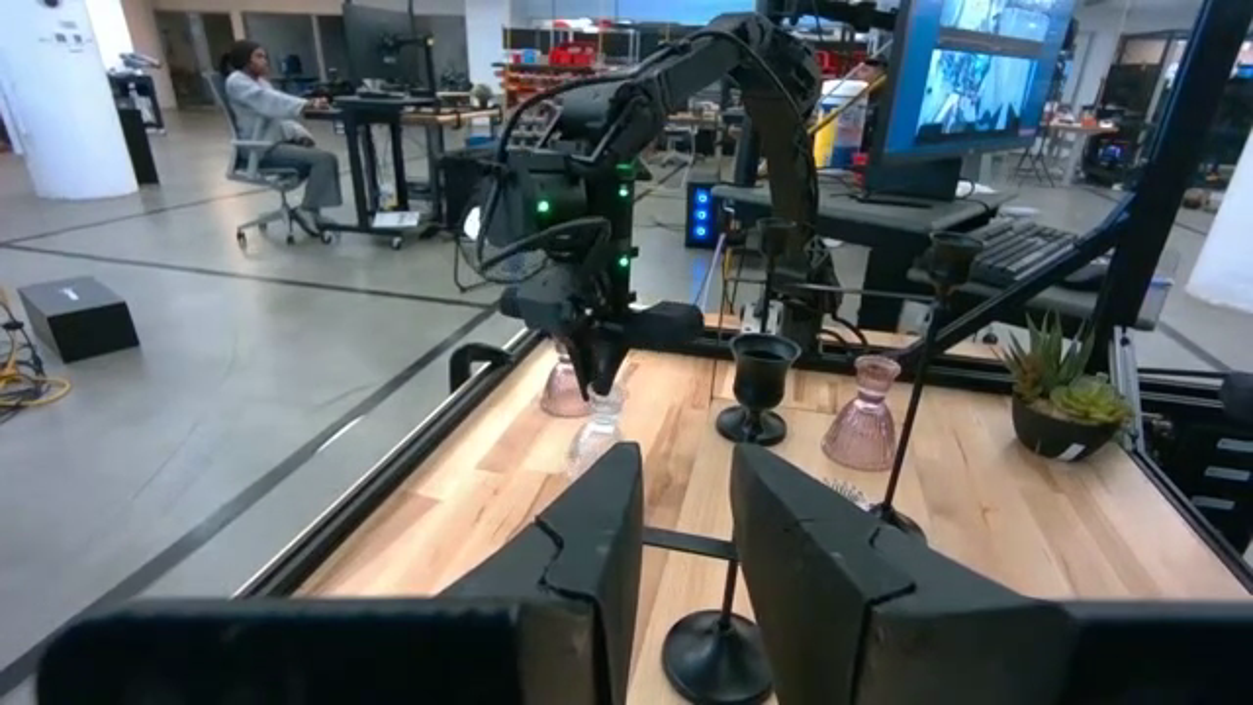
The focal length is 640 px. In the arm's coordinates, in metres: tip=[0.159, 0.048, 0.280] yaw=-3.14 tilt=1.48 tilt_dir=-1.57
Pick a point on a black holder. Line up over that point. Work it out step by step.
Black holder: at (715, 664)
Going straight down, the gripper lands: below the image
Gap right in the image ≈ 0.040 m
Gap up in the image ≈ 0.160 m
Image right, in the arm's axes = (cos(yaw), sin(yaw)) = (cos(-3.14), sin(-3.14)) = (-1.000, -0.002)
Image up, in the arm's axes = (-sin(yaw), cos(yaw)) = (0.002, -1.000)
Move = gap right × image right + gap up × image up = 0.040 × (-1.000, -0.002) + 0.160 × (0.002, -1.000) = (-0.040, -0.160) m
New position = tip + move = (0.159, 0.048) + (-0.040, -0.160) = (0.119, -0.112) m
Distance to move = √((-0.040)² + (-0.160)²) = 0.165 m
Lined up before the move (within 0.02 m)? 0.165 ≥ 0.02, so no
